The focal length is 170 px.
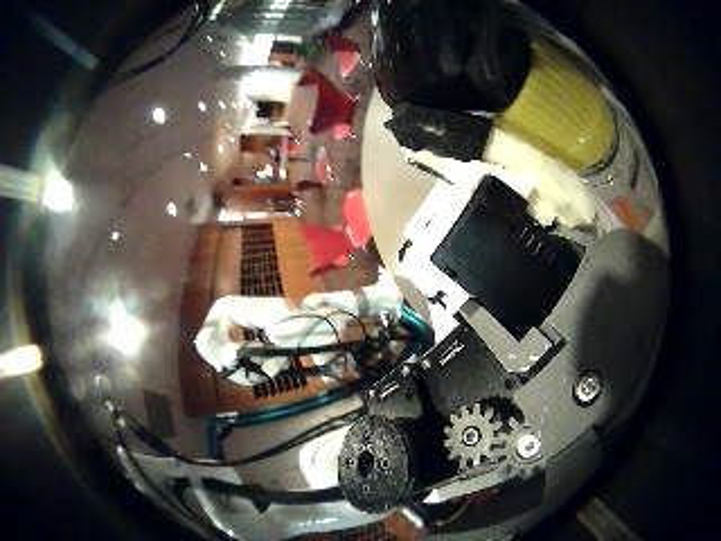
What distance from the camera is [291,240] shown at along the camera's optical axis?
165.63 inches

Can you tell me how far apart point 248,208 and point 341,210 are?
3.561 metres

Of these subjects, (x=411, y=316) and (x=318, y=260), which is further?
(x=318, y=260)

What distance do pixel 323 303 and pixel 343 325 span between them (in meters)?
0.093

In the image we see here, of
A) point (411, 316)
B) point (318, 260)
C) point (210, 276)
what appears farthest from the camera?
point (210, 276)

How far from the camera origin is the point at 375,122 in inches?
19.24

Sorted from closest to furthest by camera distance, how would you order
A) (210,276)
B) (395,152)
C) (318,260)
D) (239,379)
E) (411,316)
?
(239,379) → (395,152) → (411,316) → (318,260) → (210,276)

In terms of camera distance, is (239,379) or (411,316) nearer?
(239,379)

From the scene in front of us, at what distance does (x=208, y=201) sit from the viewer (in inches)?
143.43

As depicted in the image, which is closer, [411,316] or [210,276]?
[411,316]

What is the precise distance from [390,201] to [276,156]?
5.728 m

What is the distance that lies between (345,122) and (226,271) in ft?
11.478

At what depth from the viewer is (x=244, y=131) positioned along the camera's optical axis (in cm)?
383.1

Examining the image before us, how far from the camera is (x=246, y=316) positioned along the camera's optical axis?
0.391 m

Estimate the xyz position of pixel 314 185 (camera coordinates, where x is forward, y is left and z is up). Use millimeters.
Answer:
(1788, 474, 907)

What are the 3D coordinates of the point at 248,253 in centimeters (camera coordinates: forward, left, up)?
(354.2, 246.2, 31.0)

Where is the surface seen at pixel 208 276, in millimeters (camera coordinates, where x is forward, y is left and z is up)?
(2845, 3052, -185)

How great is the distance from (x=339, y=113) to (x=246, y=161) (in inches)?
211.81

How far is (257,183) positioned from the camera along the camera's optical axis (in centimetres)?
472.3

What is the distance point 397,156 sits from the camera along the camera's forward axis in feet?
1.411

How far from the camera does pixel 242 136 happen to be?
3.918 meters

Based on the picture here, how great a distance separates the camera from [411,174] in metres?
0.401

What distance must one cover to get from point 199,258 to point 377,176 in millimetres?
4352
